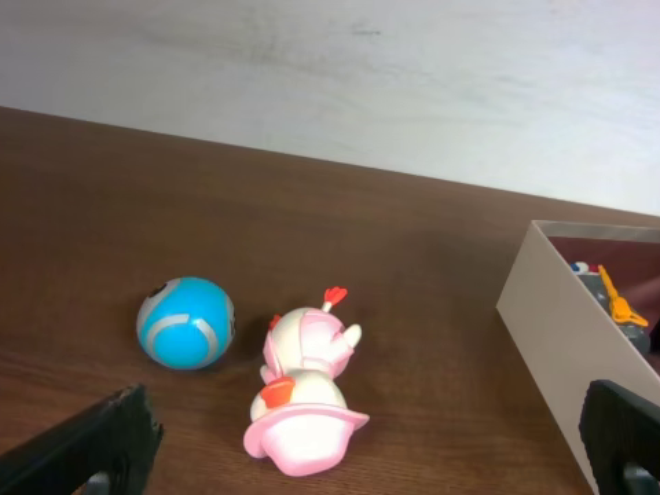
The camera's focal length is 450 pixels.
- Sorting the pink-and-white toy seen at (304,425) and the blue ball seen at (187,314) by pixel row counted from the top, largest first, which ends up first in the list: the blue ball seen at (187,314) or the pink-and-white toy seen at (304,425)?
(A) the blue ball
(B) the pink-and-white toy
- B
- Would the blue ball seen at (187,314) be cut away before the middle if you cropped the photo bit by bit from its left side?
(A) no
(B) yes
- B
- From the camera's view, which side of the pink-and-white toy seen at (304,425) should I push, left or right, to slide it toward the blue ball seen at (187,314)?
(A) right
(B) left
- A
